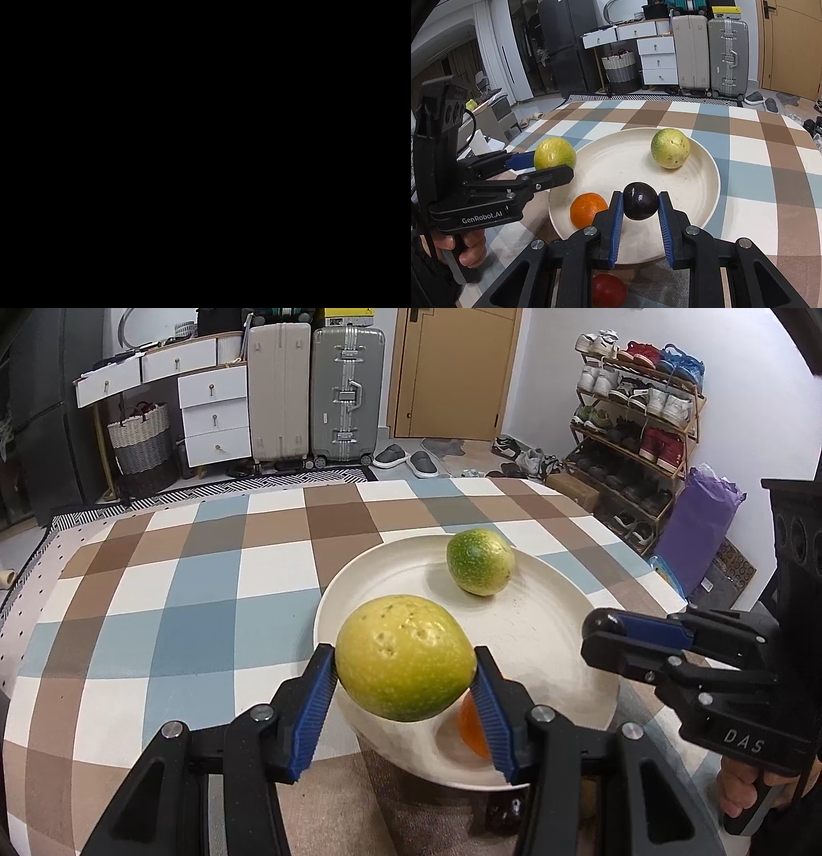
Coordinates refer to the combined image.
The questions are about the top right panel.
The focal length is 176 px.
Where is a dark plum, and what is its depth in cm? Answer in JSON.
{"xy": [641, 205], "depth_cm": 11.1}
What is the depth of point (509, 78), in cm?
237.3
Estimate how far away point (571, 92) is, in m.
2.049
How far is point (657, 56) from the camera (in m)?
1.421
